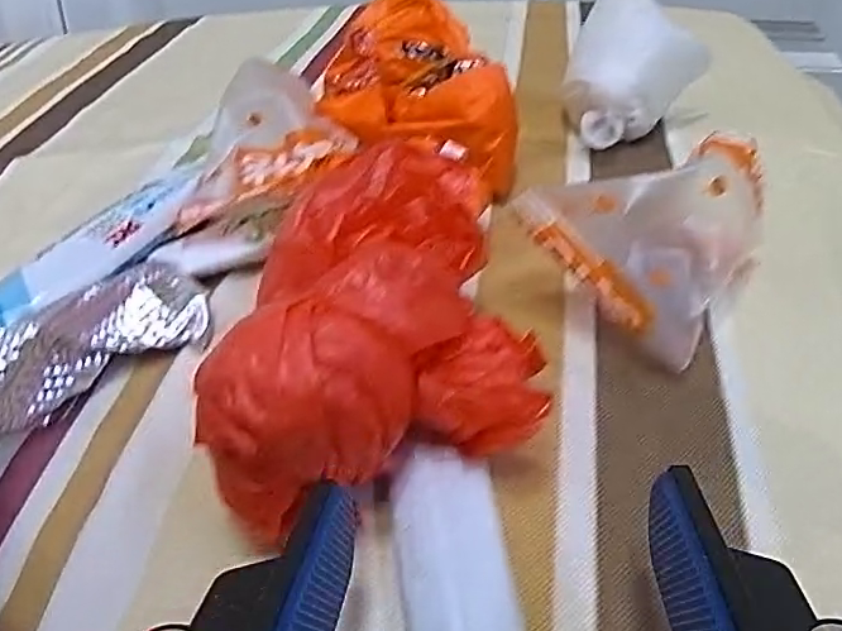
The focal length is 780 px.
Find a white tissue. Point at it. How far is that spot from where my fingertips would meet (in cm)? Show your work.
Where the fingertips would meet: pixel (505, 519), depth ~ 12.9 cm
White tissue: pixel (631, 57), depth ~ 27.1 cm
Forward = object depth - fingertip depth = 27.1 - 12.9 = 14.2 cm
Right of the fingertips ~ 4.7 cm
Down from the fingertips ~ -12.7 cm
Distance = sqrt(forward**2 + right**2 + down**2) = sqrt(14.2**2 + 4.7**2 + (-12.7)**2) = 19.6 cm
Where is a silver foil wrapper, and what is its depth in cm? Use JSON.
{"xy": [48, 359], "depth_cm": 16.8}
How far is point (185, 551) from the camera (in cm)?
14.4
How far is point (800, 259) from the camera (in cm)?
22.2
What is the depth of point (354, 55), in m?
0.267
